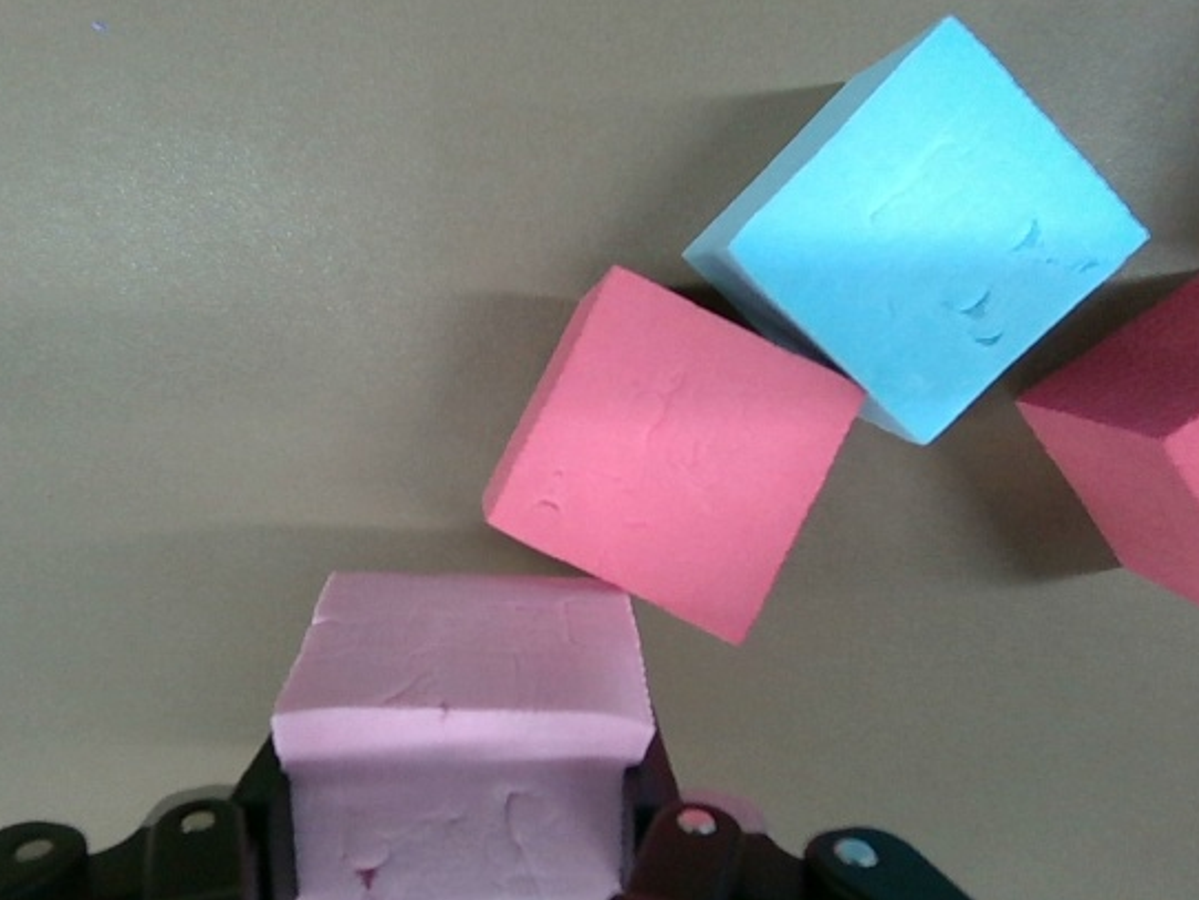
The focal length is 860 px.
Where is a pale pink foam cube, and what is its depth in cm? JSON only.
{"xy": [463, 717], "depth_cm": 12.9}
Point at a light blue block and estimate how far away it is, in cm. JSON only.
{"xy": [930, 226], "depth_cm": 17.0}
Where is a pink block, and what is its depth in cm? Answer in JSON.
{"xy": [675, 443], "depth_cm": 18.0}
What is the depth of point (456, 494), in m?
0.246
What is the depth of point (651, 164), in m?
0.226
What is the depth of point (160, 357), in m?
0.241
